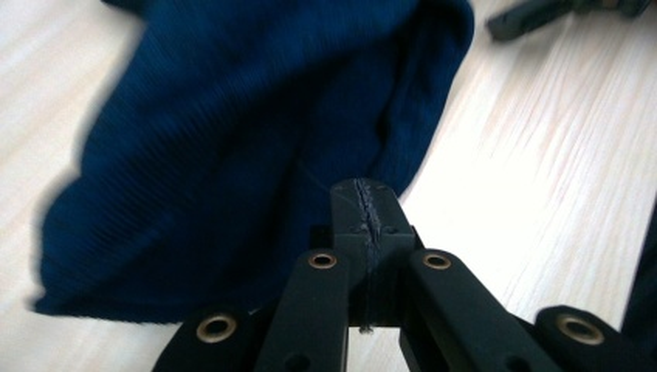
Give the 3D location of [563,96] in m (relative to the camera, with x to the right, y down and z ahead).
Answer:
(0.149, -0.057, 0.211)

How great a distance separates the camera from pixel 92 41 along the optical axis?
20.2 cm

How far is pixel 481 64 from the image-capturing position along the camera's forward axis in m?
0.216

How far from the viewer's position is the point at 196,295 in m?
0.153

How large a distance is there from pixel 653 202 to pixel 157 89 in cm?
26.2

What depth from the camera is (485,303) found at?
0.060 meters

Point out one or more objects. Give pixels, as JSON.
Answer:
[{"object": "blue cloth", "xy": [233, 155]}]

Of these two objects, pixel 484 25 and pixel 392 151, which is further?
pixel 484 25

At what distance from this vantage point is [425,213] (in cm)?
18.3

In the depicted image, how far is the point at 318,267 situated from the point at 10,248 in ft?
0.587

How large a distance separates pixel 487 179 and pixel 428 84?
0.064 m

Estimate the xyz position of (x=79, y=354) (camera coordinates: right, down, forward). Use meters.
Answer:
(-0.113, 0.076, 0.152)

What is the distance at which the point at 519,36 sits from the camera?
0.204 m

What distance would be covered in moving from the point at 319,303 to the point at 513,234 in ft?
0.523

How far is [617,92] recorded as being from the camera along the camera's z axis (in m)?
0.215

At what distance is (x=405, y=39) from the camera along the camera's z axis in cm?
19.9

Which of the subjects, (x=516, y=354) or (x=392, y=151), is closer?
(x=516, y=354)
